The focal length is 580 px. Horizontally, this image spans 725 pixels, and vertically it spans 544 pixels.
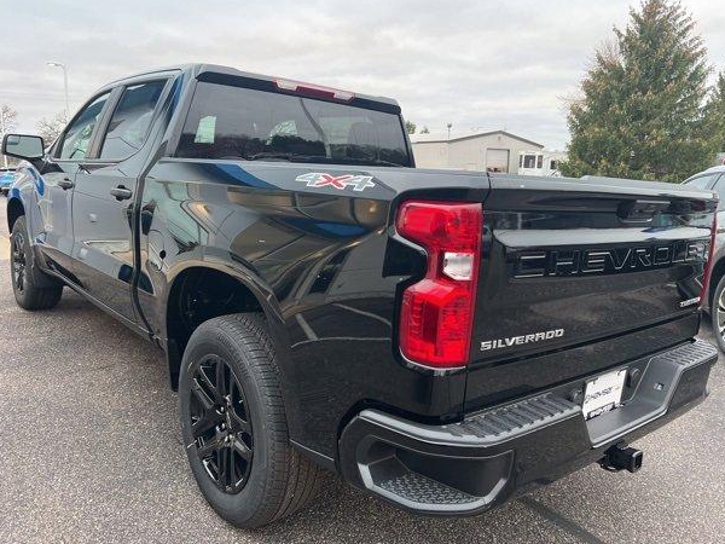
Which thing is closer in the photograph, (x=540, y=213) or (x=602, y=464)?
(x=540, y=213)

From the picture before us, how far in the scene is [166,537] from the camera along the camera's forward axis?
226 cm

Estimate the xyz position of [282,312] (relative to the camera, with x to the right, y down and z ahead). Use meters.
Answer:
(-0.27, 0.14, 1.97)

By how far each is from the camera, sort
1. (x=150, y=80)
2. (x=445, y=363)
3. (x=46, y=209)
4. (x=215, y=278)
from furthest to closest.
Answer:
(x=46, y=209)
(x=150, y=80)
(x=215, y=278)
(x=445, y=363)

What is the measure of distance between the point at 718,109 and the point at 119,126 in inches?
969

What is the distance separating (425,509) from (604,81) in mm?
23678

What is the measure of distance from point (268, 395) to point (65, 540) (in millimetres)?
998

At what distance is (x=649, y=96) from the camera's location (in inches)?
837

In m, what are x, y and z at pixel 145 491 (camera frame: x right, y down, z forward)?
(-0.95, 0.96, 2.56)

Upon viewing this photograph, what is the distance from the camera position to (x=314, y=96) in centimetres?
338

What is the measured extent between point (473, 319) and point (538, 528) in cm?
126

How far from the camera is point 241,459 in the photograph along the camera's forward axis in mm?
2295

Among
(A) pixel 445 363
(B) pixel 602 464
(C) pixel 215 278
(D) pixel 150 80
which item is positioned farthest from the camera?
(D) pixel 150 80

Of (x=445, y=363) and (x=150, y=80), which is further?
(x=150, y=80)

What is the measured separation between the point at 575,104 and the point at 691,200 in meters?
23.1

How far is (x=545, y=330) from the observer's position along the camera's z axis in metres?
1.84

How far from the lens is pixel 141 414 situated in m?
3.33

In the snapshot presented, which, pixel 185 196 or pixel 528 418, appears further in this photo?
pixel 185 196

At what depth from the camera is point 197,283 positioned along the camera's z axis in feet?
8.83

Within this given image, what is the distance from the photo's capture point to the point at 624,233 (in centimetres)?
201

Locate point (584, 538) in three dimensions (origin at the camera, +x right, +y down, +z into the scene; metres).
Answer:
(0.90, 1.08, 2.36)

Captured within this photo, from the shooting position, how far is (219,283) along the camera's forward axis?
2663 millimetres

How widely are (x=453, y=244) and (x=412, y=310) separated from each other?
216 mm
